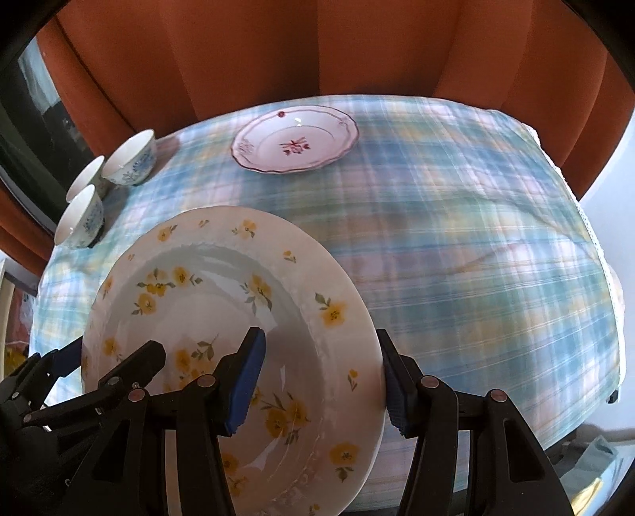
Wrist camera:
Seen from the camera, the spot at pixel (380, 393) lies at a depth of 0.09 m.
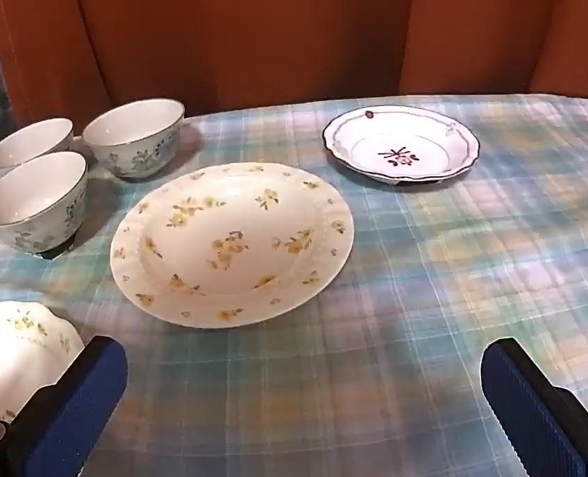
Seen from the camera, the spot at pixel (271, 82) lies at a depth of 0.58 m.
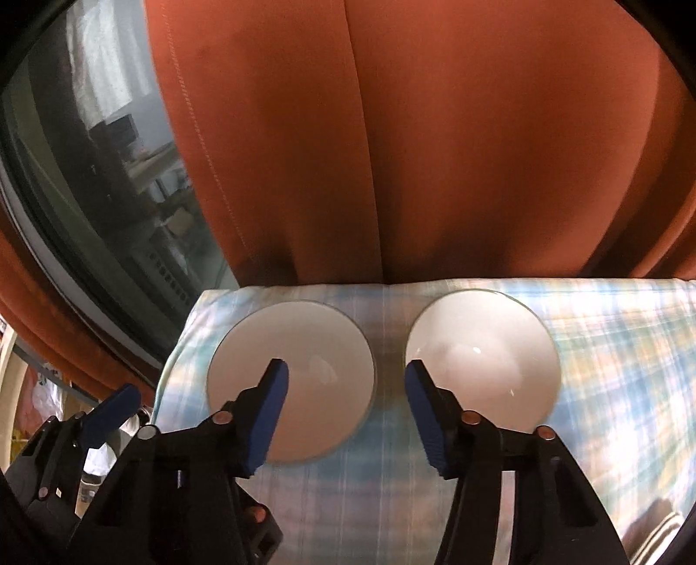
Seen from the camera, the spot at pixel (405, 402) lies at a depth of 0.21 m.
